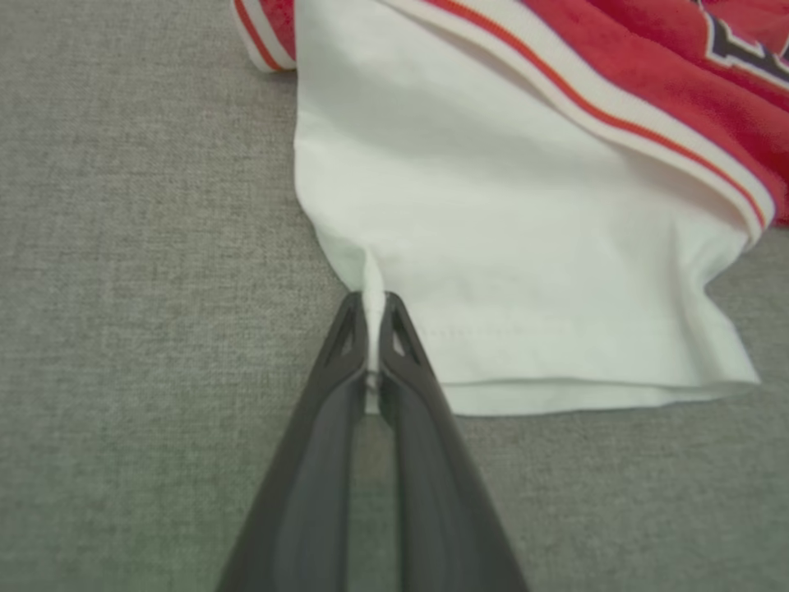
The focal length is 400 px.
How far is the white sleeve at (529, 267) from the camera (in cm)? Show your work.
Physical size: about 14.2 cm
Opposite edges: (297, 128), (734, 390)
Size in pixels = sqrt((734 - 297)^2 + (390 - 128)^2) = 510 px
Depth = focal length * physical size / size in pixels = 400 * 14.2 / 510 = 11.1 cm
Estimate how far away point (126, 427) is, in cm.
8.4
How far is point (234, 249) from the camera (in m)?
0.10
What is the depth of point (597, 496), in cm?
9.3
